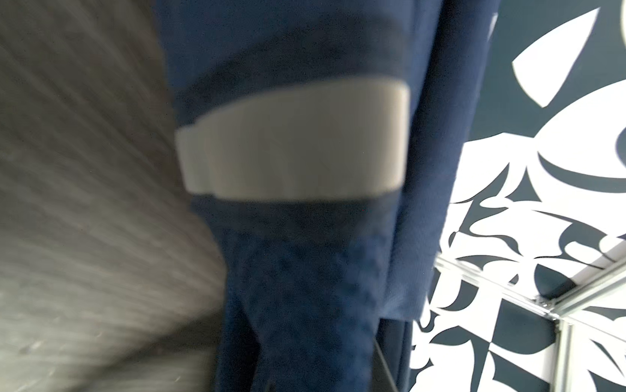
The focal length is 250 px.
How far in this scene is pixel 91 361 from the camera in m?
0.10

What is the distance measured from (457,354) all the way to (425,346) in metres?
0.08

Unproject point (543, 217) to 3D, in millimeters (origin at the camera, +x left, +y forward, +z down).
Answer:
(-479, 498, 42)

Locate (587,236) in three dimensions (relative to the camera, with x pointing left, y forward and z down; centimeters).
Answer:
(-54.4, 47.0, 7.5)

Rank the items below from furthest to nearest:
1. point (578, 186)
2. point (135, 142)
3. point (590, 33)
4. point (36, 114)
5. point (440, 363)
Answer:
point (440, 363) → point (578, 186) → point (590, 33) → point (135, 142) → point (36, 114)

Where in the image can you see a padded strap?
(300, 314)

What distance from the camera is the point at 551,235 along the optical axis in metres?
0.52

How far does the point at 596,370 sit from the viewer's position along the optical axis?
1.896 ft

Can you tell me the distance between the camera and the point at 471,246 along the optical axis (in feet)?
2.27

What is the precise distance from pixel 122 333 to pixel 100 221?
4.9 cm

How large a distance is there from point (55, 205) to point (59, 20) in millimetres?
46

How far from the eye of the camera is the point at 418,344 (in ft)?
2.30

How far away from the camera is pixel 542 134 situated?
0.40 meters

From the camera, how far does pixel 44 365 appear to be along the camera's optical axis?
8.9 cm

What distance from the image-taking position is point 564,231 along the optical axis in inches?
19.42

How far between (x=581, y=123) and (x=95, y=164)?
0.55 m

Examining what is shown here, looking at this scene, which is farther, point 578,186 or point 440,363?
point 440,363

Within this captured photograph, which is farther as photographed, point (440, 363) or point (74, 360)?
point (440, 363)
